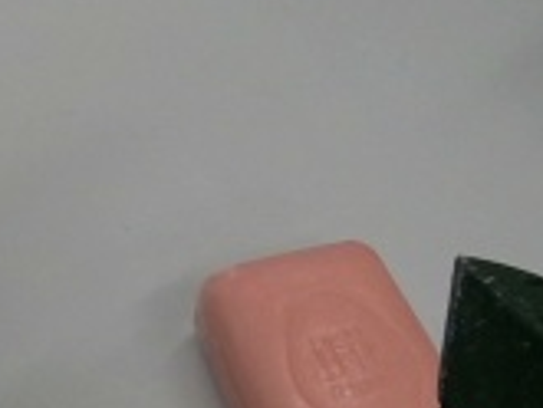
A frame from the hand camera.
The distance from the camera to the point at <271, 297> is 188 mm.
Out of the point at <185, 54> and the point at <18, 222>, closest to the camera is the point at <18, 222>.
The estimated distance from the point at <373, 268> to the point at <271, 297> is 32 mm.
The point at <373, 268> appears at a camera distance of 203 mm.
